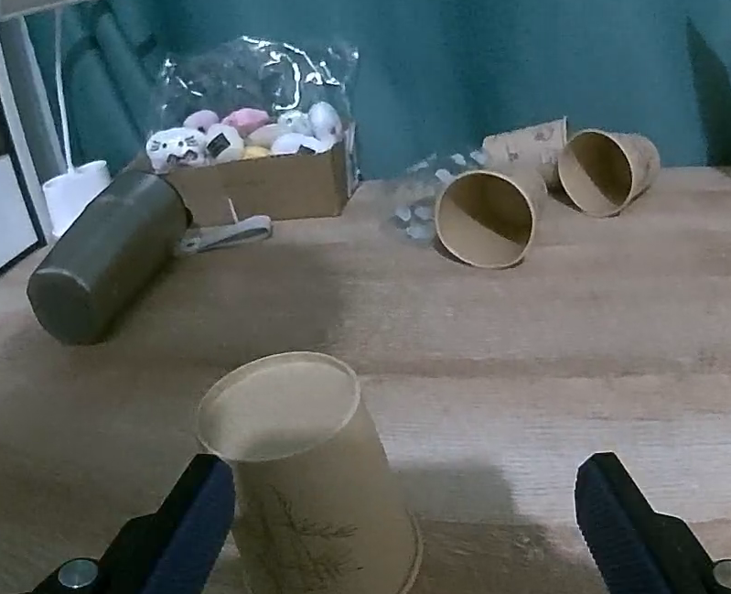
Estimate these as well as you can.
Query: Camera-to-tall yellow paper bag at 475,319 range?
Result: Tall yellow paper bag not visible.
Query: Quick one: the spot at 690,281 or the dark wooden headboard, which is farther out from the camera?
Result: Not in frame.
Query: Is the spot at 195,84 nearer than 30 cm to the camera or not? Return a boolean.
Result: False
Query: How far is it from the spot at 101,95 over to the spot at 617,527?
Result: 71.4 cm.
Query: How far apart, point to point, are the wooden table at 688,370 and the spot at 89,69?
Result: 69.2 cm.
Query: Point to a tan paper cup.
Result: 313,498
